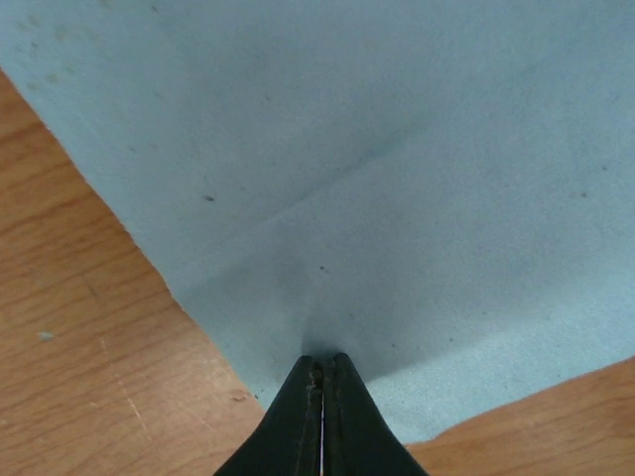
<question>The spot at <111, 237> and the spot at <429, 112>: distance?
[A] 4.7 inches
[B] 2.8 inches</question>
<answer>[B]</answer>
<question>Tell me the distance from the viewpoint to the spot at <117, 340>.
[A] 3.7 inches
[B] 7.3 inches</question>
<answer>[A]</answer>
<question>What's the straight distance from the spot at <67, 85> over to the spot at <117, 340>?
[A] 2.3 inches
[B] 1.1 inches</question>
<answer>[A]</answer>
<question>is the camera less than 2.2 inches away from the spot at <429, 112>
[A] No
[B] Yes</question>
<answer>[A]</answer>
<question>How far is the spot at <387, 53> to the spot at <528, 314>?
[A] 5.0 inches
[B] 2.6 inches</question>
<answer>[B]</answer>
